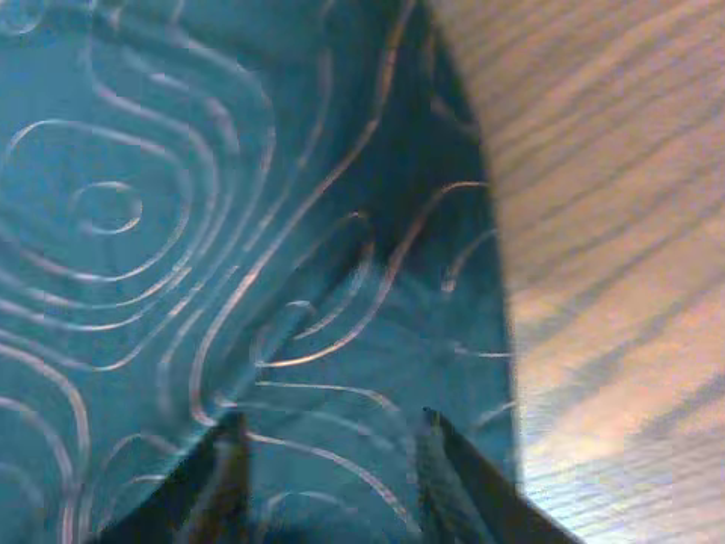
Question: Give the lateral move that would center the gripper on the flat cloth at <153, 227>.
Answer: 2.7in to the left.

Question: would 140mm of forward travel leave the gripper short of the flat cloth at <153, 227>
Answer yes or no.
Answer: No.

